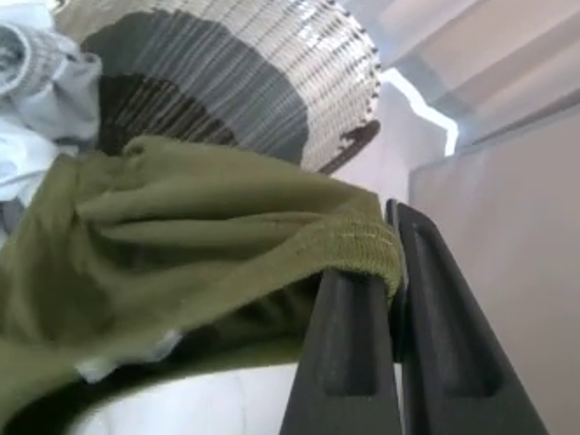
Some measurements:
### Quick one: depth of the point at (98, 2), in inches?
24.3

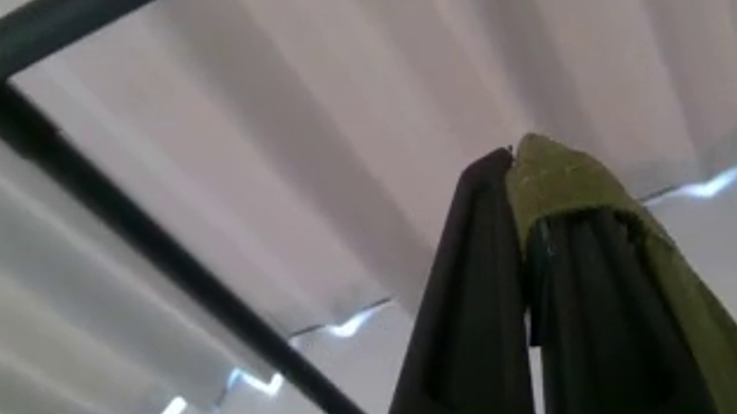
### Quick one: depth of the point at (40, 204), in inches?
52.5

